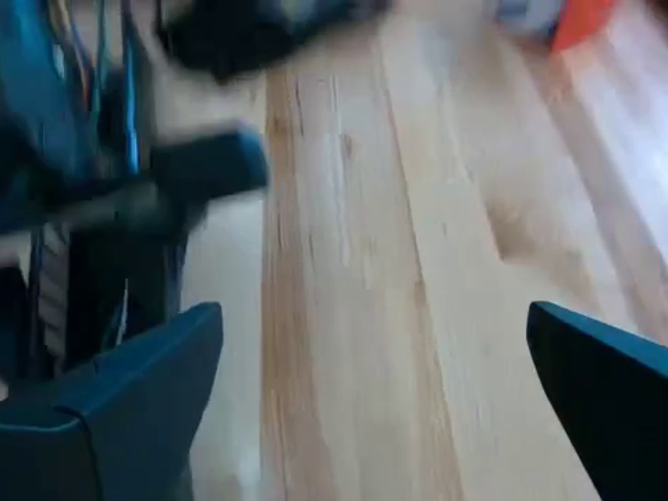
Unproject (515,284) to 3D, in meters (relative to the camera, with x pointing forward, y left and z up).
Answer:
(0.249, -0.101, -0.019)

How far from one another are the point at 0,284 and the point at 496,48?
1.140 ft

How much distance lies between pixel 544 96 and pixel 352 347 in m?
0.227

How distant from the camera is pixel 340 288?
0.259 metres

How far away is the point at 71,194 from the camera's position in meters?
0.154

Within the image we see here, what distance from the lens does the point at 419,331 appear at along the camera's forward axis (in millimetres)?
241

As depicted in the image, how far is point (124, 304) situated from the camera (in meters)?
0.184

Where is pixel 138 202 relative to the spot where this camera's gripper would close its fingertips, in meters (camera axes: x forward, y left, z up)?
(0.056, 0.084, 0.036)

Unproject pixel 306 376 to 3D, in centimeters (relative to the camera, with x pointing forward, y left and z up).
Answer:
(23.5, 1.4, -6.5)

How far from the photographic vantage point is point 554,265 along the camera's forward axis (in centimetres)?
25.2

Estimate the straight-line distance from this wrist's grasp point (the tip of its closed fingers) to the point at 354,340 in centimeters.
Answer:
13.7

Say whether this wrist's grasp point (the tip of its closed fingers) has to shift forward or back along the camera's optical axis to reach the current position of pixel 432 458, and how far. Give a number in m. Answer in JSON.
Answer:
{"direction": "forward", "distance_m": 0.100}

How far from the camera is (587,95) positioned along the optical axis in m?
0.315

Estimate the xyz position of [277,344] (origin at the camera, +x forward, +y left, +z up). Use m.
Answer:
(0.245, 0.030, -0.050)

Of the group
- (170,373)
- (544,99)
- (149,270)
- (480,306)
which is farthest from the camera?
(544,99)

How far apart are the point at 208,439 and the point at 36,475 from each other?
187mm

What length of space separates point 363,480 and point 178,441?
0.146 metres

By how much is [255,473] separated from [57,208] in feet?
0.473

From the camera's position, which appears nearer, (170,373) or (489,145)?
(170,373)

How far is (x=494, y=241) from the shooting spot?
264mm

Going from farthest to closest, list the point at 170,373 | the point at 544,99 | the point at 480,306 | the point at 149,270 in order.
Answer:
the point at 544,99
the point at 480,306
the point at 149,270
the point at 170,373

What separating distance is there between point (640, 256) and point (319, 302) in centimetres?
18.4

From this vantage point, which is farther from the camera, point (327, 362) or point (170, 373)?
point (327, 362)

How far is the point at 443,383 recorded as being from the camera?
226mm

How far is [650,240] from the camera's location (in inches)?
10.04

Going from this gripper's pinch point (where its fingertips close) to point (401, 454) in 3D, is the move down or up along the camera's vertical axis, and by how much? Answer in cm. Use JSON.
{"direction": "down", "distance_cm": 7.7}
